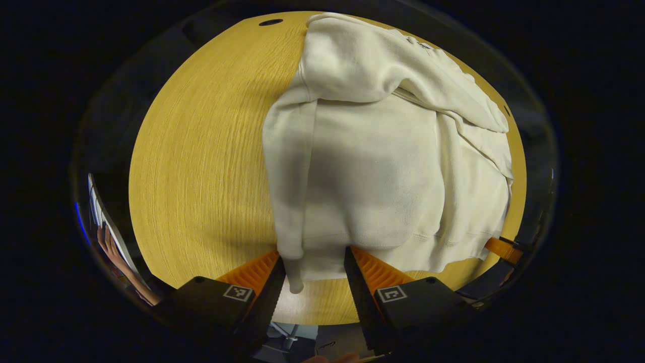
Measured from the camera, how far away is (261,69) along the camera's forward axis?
142 mm

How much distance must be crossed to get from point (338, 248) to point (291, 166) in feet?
0.333

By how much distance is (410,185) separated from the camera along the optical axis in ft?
0.490

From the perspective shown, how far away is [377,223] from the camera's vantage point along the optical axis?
150 mm

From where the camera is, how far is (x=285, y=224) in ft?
0.465

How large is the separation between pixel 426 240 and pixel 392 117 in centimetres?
16.9

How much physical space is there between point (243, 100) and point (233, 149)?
0.068 meters

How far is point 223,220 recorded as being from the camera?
153mm

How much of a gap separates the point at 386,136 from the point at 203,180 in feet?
0.675

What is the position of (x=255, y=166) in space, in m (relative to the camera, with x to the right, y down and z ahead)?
(-0.067, -0.022, 0.151)

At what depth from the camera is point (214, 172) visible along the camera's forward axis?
150mm

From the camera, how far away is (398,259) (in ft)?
0.518

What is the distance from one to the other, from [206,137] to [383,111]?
19.9 centimetres

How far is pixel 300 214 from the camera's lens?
0.144 m

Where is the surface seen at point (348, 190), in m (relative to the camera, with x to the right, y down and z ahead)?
(0.025, 0.005, 0.149)

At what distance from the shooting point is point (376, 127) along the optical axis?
14.1 cm

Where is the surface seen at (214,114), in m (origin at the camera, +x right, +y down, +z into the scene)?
(-0.128, -0.096, 0.144)

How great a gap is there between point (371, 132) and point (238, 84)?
0.569 ft
